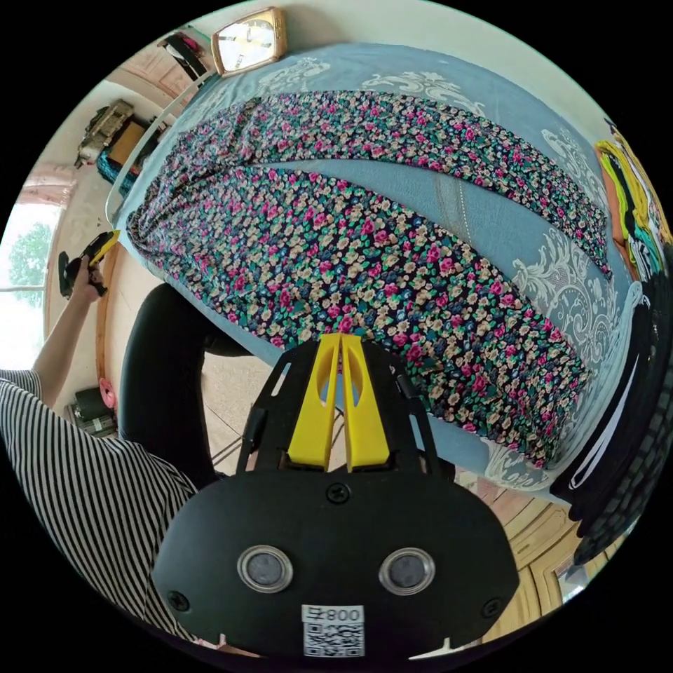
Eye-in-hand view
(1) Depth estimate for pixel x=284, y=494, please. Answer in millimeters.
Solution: Approximately 43 mm.
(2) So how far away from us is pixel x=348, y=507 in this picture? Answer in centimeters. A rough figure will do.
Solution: Depth: 4 cm.
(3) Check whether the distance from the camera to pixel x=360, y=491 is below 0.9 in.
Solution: No.
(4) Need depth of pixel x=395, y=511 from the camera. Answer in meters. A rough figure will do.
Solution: 0.04 m from the camera.
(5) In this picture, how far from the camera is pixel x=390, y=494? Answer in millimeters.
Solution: Somewhere near 44 mm.
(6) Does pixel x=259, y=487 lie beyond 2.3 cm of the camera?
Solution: Yes.
